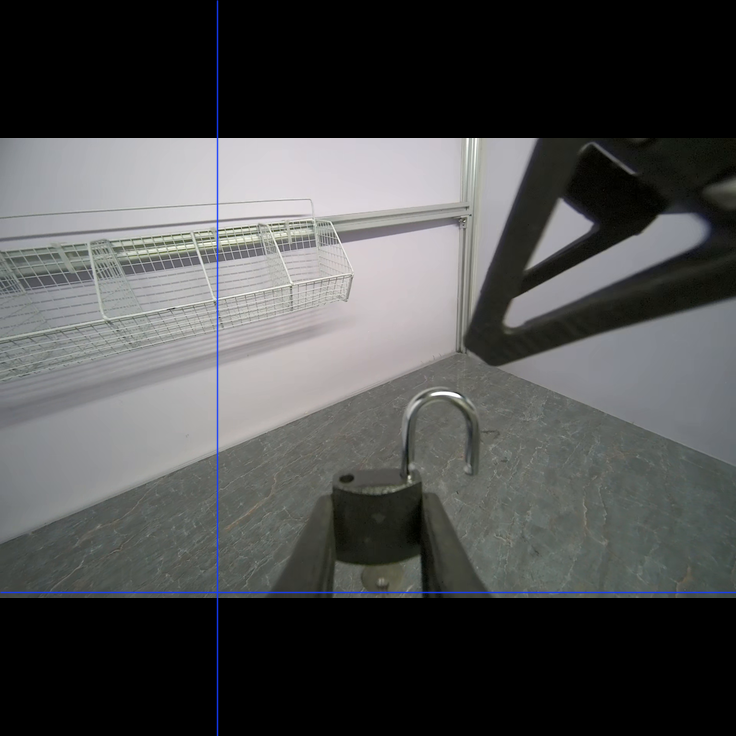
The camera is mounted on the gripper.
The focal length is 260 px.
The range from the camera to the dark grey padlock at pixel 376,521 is 8.6 cm.
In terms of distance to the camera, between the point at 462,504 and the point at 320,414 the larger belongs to the point at 320,414.
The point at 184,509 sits 43.6 cm from the camera.
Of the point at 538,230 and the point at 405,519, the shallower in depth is the point at 538,230.
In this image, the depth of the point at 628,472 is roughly 40.2 cm.
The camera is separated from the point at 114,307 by 42.8 cm.
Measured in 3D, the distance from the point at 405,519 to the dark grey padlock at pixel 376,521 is 1.0 cm.
